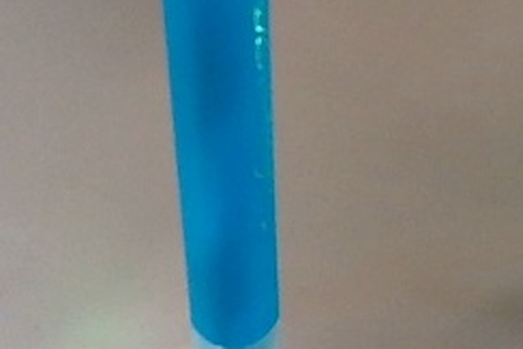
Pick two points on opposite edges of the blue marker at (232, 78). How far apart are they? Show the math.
Physical span ~ 1.3 cm
Endpoints: (170, 80), (269, 77)
Span in pixels = sqrt((269 - 170)**2 + (80 - 77)**2) = 99 px
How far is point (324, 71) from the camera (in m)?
0.422
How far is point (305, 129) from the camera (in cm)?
46.8
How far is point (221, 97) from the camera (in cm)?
10.4
